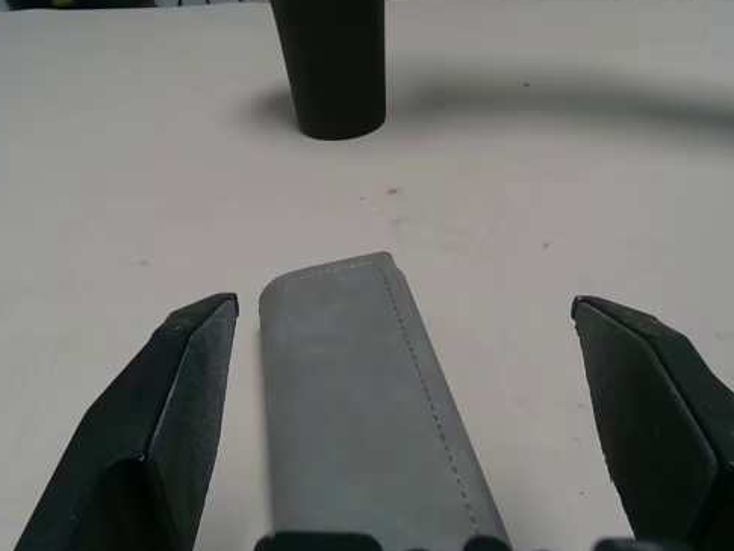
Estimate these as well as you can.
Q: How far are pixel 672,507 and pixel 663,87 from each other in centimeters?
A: 38.6 centimetres
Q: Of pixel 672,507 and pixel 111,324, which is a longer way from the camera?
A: Pixel 111,324
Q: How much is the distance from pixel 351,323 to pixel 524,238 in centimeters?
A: 11.5 centimetres
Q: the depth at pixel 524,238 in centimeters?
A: 28.0 centimetres
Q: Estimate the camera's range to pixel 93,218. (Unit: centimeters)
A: 33.3 centimetres
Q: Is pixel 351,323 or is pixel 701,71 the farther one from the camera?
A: Pixel 701,71
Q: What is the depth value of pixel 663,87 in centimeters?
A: 39.8 centimetres
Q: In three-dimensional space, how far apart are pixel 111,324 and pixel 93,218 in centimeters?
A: 10.2 centimetres
